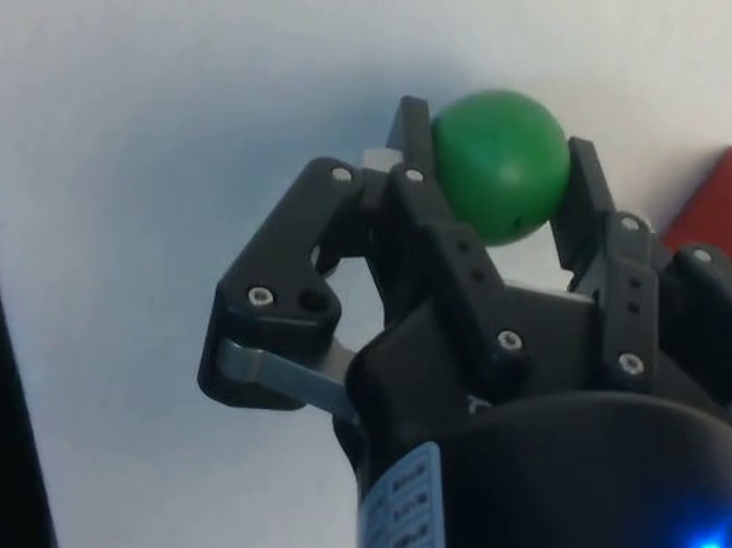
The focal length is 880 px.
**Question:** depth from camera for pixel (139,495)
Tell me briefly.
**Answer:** 452 millimetres, roughly.

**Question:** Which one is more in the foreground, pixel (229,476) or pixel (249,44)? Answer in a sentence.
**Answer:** That's pixel (249,44).

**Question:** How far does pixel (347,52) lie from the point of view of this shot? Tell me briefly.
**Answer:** Somewhere near 290 millimetres.

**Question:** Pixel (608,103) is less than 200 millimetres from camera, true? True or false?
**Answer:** false

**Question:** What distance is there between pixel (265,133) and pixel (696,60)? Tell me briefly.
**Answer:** Straight line: 145 millimetres.

